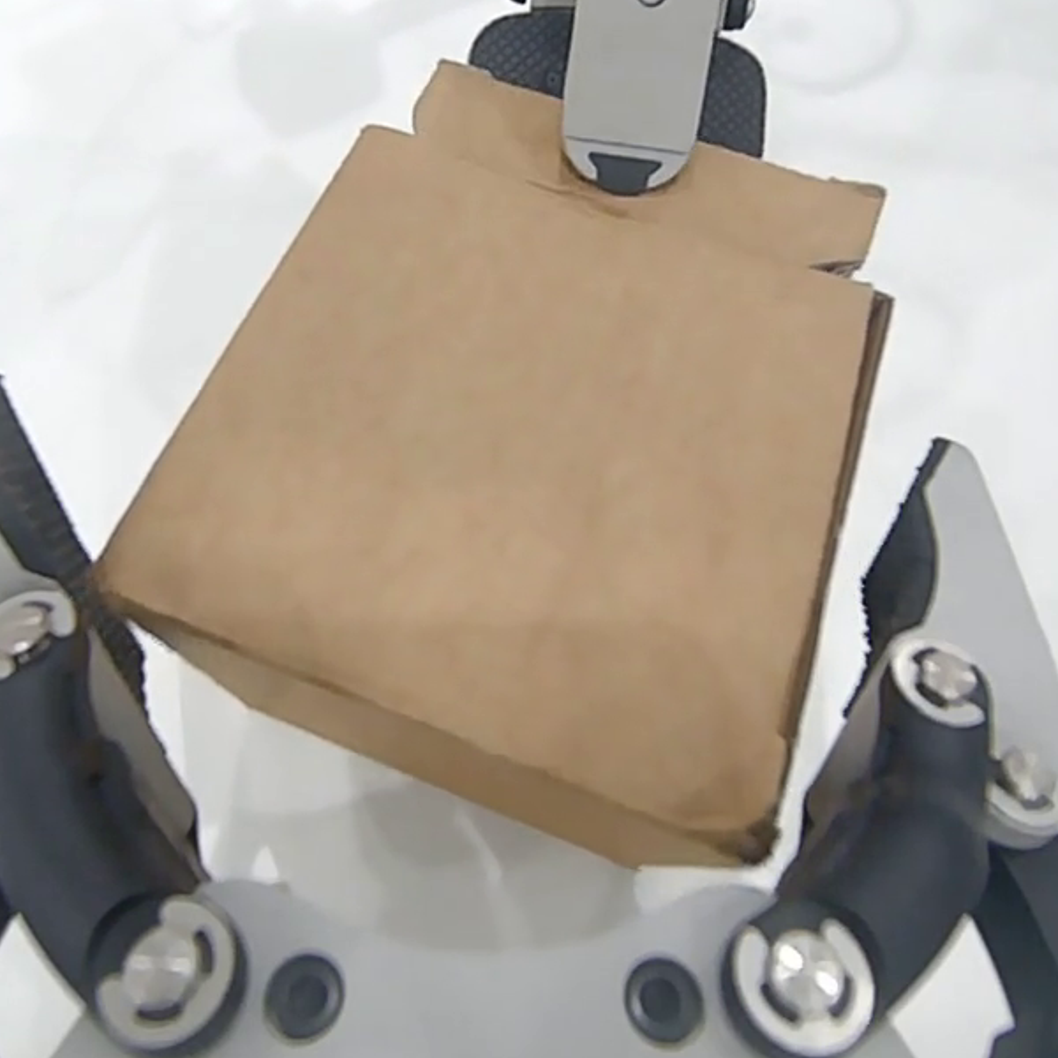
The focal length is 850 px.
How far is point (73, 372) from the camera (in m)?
0.200
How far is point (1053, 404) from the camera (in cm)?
20.4
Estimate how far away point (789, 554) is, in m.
0.103
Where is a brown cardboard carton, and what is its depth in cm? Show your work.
Position in the image: (499, 496)
Edges: (215, 369), (833, 551)
Size in the image = √((833 - 215)² + (551 - 369)²) = 644 px
Actual size ≈ 8.1 cm
Depth = focal length · actual size / size in the image = 850 · 8.1 / 644 = 10.7 cm
